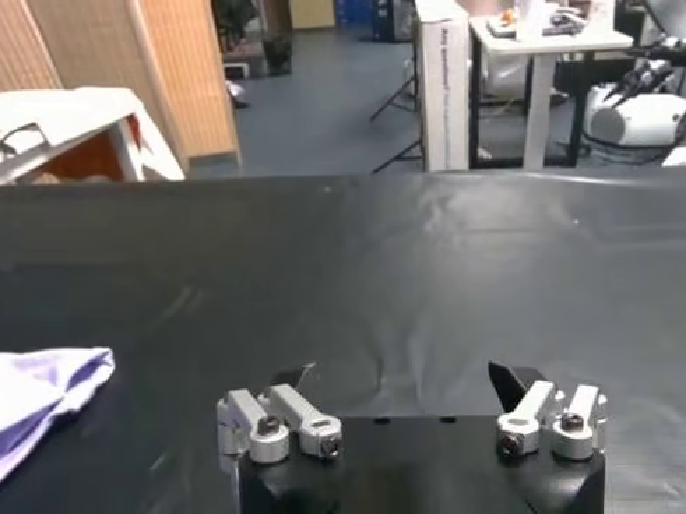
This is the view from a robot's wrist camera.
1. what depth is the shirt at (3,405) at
1.0 ft
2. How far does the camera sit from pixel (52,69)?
7.2 ft
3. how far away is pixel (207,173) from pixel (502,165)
5.4 ft
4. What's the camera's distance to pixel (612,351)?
1.0 ft
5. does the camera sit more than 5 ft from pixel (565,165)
yes
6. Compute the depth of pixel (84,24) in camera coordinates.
6.7 ft
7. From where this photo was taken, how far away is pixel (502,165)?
7.5 ft
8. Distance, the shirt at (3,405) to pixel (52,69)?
7.8 ft
